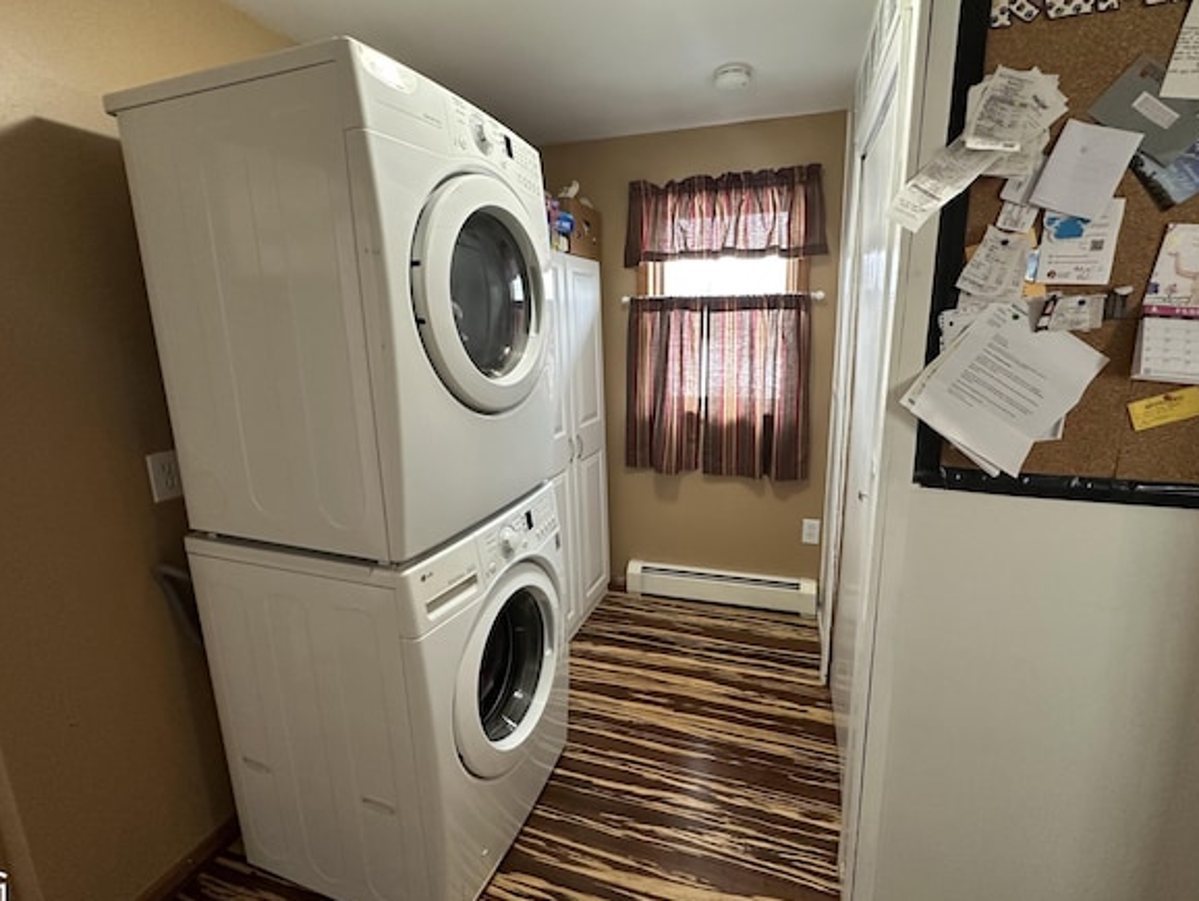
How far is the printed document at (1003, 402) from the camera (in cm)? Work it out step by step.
Opposite edges: (1069, 332), (972, 461)
Real size ≈ 26.3 cm
Size in pixels = √((1069 - 972)² + (461 - 332)²) = 161 px
Focal length ≈ 530 px
Depth = focal length · real size / size in pixels = 530 · 26.3 / 161 = 86.6 cm
